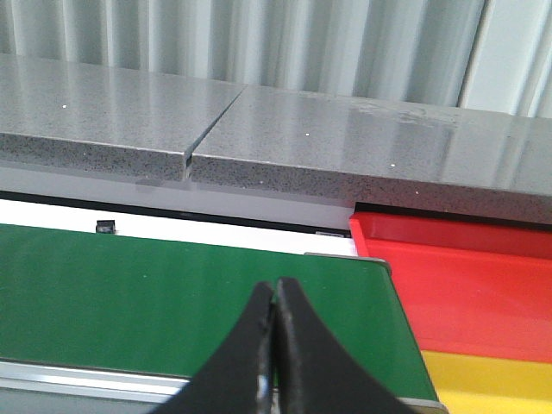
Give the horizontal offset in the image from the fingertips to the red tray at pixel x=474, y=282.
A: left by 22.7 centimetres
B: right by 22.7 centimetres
B
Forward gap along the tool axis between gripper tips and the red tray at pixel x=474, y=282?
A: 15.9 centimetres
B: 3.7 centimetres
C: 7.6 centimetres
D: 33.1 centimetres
D
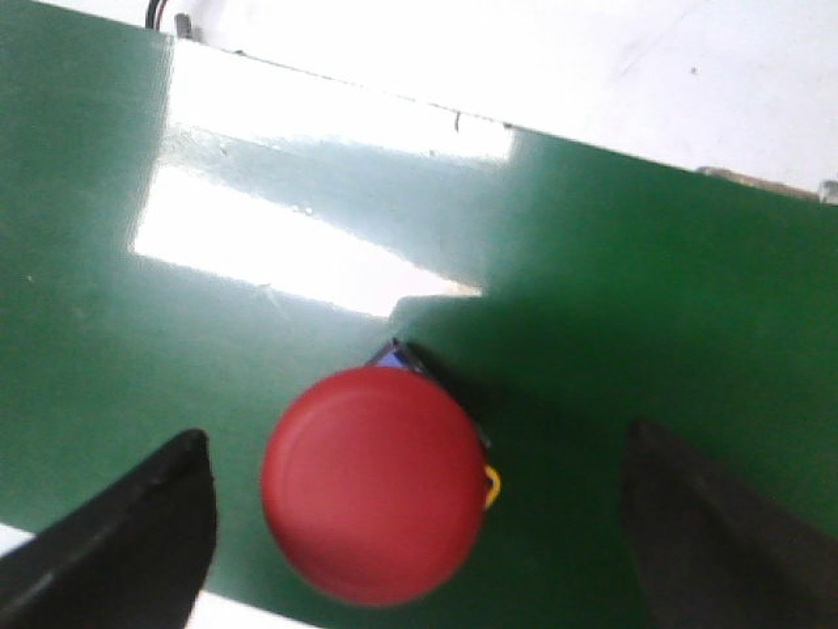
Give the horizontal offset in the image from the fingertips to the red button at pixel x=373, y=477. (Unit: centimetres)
left by 0.9 centimetres
